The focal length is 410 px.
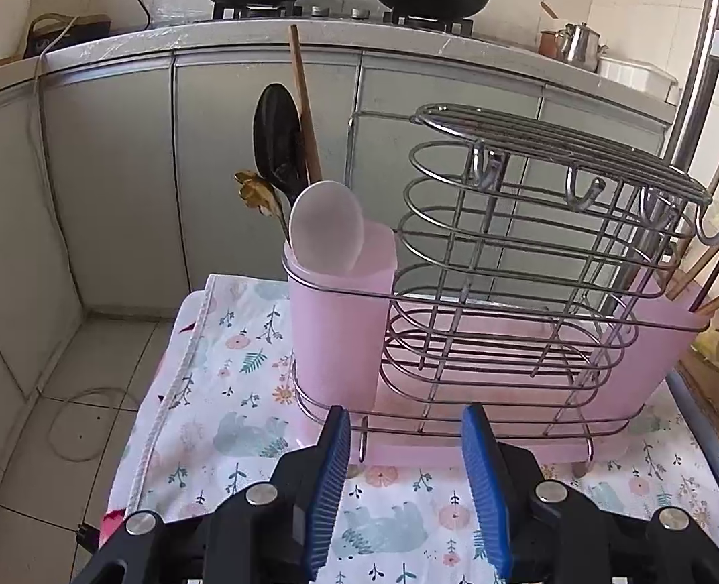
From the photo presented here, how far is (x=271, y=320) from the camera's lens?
39.2 cm

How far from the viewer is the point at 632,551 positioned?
54 mm

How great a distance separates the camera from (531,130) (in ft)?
0.549

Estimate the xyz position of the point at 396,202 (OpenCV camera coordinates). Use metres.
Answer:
(0.081, -0.200, 0.910)

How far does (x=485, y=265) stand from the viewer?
1.038m

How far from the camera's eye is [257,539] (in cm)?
6.6

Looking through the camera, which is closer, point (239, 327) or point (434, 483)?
point (434, 483)

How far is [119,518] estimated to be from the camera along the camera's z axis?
8.50 inches

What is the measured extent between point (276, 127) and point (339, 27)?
0.653 m

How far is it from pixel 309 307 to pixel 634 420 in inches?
12.80

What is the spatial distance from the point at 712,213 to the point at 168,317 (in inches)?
48.04

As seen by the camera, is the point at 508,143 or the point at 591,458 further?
the point at 591,458

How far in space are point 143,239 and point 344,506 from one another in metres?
0.898

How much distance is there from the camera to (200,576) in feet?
0.214

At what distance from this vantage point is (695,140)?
1.167 ft

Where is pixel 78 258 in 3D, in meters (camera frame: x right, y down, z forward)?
(-0.778, -0.101, 0.944)

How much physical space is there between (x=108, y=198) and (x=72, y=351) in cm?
44.7

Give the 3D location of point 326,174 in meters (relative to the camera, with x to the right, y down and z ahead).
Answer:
(-0.075, -0.252, 0.867)

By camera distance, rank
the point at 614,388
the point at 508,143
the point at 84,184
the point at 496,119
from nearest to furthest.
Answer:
the point at 508,143 → the point at 496,119 → the point at 614,388 → the point at 84,184

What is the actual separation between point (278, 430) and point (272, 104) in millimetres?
229

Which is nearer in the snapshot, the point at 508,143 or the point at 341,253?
the point at 508,143

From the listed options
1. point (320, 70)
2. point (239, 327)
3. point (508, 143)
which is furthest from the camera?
point (320, 70)

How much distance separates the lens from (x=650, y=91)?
742 mm
